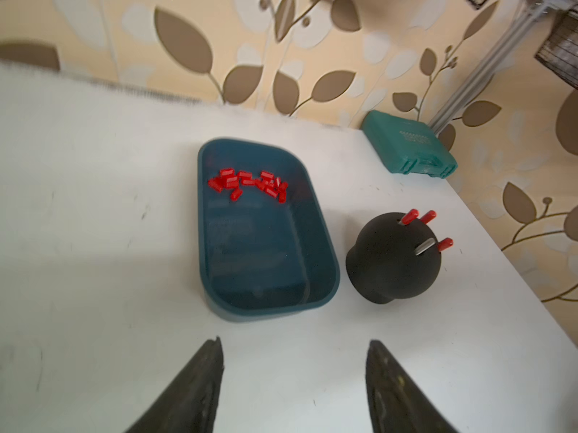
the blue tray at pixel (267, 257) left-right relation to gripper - Left.
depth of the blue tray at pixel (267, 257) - 345 mm.
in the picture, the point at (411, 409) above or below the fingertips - Below.
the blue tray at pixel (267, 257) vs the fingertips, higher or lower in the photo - Higher.
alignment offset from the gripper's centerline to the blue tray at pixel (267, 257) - Left by 39 mm and down by 118 mm.
